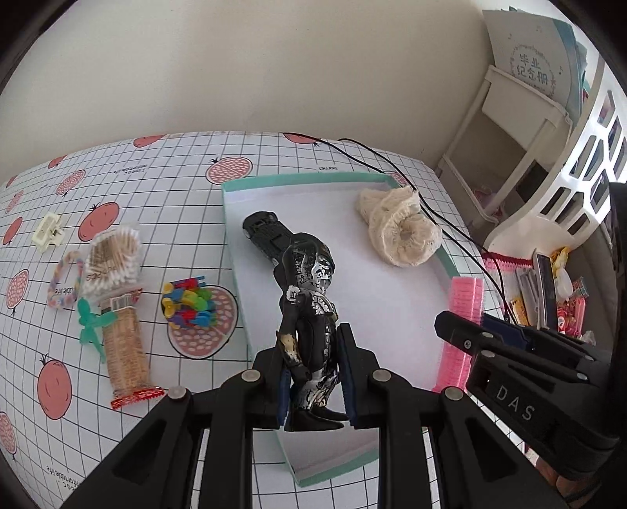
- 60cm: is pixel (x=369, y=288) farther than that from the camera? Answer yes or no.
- no
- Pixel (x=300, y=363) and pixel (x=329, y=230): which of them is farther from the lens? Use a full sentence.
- Depth comparison of pixel (x=300, y=363) and pixel (x=329, y=230): the farther is pixel (x=329, y=230).
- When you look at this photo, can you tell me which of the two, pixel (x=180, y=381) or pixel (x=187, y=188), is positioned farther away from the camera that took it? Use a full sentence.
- Given pixel (x=180, y=381) and pixel (x=187, y=188), the farther one from the lens is pixel (x=187, y=188).
